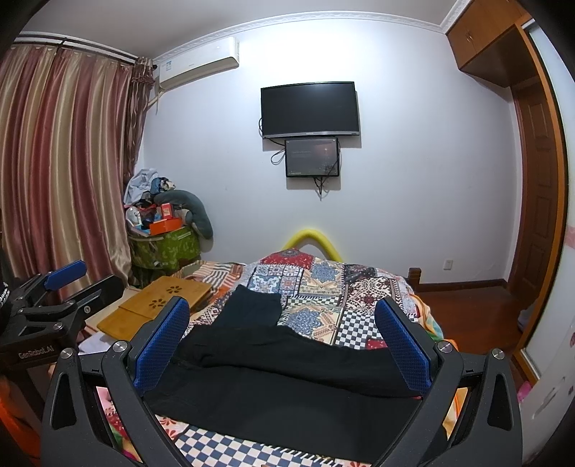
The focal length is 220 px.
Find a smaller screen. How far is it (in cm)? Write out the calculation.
Pixel: (312, 157)
Endpoints: (285, 158), (338, 157)
Apparent size = sqrt((338 - 285)^2 + (158 - 157)^2) = 53 px
Actual size: about 38.7 cm
Depth = focal length * actual size / apparent size = 220 * 38.7 / 53 = 160.6 cm
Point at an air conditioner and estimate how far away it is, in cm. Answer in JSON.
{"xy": [199, 63], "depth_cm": 142.5}
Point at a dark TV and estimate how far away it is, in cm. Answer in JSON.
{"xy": [311, 110], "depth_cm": 143.9}
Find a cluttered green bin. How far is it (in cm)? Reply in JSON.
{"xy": [165, 248], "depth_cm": 157.0}
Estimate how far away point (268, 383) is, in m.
0.366
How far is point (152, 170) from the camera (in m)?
1.866
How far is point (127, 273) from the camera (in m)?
1.524
